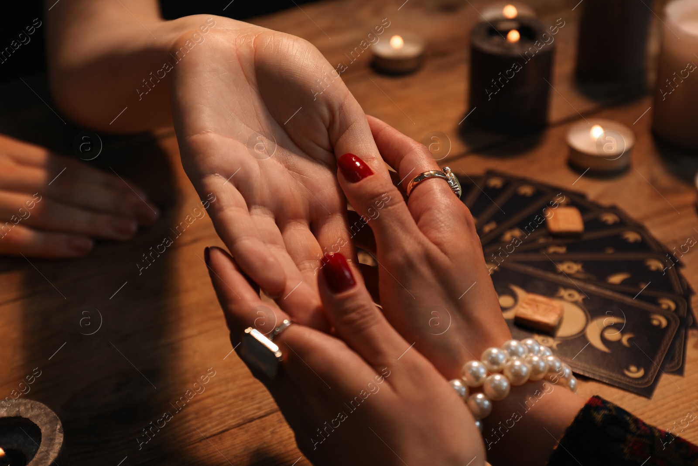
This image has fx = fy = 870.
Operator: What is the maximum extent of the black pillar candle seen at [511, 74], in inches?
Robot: approx. 3.0 inches
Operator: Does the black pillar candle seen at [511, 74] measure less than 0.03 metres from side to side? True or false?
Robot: false
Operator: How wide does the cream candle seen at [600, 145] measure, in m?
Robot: approx. 0.042 metres
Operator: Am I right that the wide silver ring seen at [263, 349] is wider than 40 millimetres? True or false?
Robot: false
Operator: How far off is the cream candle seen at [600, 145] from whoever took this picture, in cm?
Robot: approx. 56.4 centimetres
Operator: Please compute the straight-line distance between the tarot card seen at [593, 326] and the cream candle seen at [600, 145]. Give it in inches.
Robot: approx. 6.0 inches
